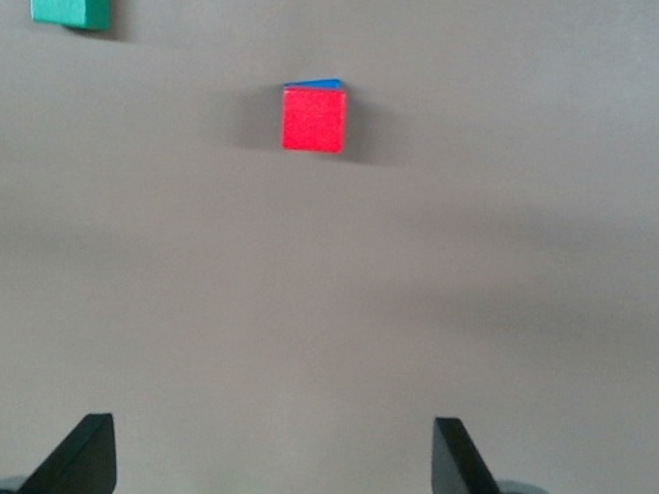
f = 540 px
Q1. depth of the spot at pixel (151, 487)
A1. ~67.4 cm

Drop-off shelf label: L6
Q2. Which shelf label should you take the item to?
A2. You should take it to shelf L6.

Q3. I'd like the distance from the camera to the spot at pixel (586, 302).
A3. ~58.8 cm

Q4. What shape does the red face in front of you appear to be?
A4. The red face looks roughly square.

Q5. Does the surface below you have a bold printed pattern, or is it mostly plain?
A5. It is mostly plain, with only soft shadows across it.

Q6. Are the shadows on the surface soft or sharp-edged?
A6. Mostly soft

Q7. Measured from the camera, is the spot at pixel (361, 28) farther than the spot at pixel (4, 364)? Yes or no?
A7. No

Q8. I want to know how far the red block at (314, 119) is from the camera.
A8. ~43.6 cm

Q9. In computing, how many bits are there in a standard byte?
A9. Eight bits

